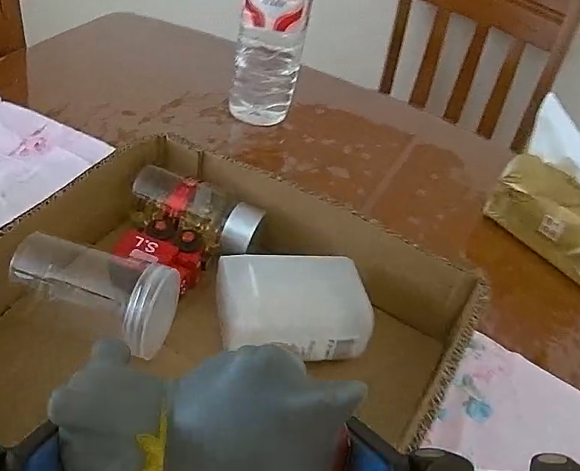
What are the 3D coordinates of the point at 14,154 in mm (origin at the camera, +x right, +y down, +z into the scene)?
(-243, -78, 454)

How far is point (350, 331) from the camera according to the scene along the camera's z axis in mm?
312

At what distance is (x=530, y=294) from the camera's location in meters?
0.439

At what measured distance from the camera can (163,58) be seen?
0.645 metres

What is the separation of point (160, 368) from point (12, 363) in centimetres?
8.9

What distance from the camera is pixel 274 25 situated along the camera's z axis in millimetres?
483

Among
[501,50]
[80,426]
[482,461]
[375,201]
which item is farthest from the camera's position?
[501,50]

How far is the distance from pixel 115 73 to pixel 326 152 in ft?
0.871

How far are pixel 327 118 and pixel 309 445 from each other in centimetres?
50.6

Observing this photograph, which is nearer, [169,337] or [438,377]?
[438,377]

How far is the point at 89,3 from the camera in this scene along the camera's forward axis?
1.584m

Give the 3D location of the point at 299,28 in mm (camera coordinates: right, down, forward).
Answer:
(13, -191, 492)

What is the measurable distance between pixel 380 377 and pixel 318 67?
1.163 meters

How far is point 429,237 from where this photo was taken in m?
0.469

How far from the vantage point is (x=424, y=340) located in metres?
0.363

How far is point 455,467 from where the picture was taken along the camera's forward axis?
8.8 cm

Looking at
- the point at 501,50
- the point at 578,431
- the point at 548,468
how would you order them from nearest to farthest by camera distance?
the point at 548,468 → the point at 578,431 → the point at 501,50

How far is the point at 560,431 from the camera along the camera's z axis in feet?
1.104

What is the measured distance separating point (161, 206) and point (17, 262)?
0.103 metres

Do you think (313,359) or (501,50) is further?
(501,50)

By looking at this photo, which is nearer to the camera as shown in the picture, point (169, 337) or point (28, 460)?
point (28, 460)

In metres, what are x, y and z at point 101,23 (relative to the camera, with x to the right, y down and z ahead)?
(-0.254, -0.304, 0.715)

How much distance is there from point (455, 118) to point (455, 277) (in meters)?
0.954
